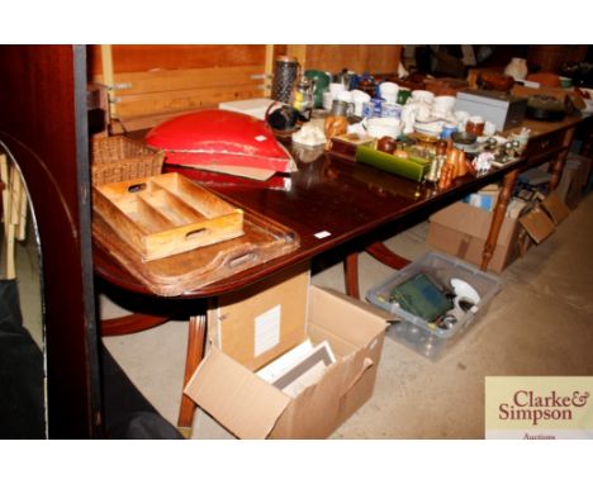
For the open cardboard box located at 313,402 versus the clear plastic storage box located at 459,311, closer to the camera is the open cardboard box.
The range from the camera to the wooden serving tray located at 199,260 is 198.4 centimeters.
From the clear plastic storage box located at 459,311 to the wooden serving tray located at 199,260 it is 159.2 centimeters.
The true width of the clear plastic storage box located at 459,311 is 36.4 centimeters.
